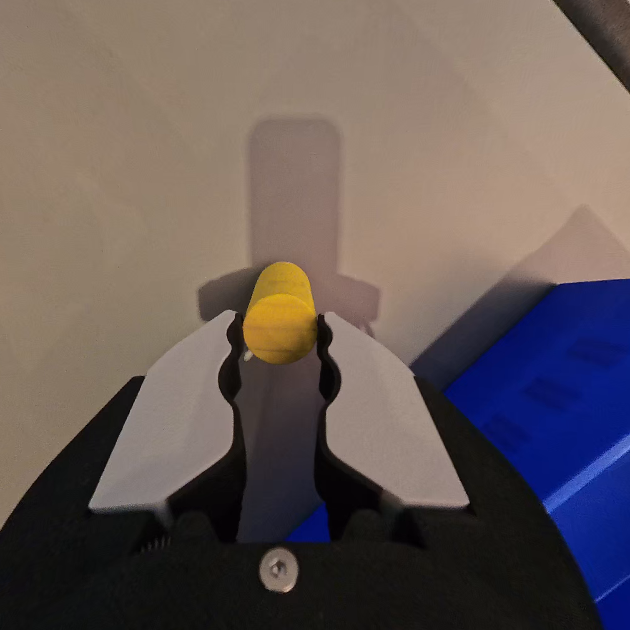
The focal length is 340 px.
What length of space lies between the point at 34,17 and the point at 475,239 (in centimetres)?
25.1

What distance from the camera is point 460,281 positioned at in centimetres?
20.0

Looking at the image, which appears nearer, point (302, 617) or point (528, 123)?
point (302, 617)

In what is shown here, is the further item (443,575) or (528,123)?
(528,123)

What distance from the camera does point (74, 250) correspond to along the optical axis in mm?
178

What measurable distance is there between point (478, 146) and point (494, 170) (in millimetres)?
15

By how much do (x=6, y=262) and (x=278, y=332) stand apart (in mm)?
170

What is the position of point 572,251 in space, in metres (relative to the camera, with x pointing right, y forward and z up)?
(0.140, 0.204, 0.033)

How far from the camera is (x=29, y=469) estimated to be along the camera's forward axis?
0.190 m

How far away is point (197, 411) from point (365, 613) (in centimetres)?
5.3

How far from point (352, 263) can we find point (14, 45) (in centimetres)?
20.3

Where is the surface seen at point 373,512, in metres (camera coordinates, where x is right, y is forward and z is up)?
(0.010, 0.060, -0.036)

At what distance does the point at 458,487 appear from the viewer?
0.218 ft

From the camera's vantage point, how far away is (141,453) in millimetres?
67

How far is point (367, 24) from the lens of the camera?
179 millimetres

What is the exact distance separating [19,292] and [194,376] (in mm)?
164

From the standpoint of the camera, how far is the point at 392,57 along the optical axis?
18.2cm

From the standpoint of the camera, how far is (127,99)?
17.2 cm

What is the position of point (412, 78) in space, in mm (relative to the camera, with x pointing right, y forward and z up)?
(47, 184, 118)

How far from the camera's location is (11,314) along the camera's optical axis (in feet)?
0.586
